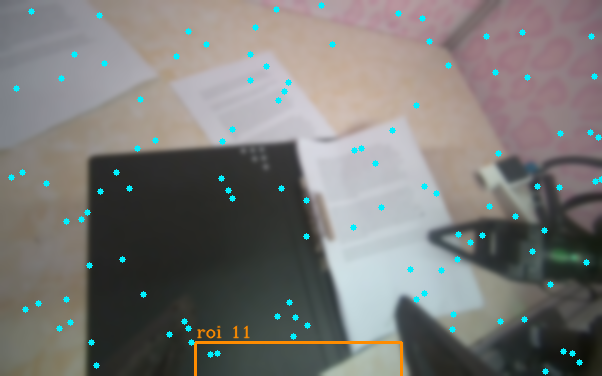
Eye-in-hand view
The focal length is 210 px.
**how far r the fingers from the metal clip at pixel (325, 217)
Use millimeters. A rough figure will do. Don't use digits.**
Two hundred sixteen millimetres

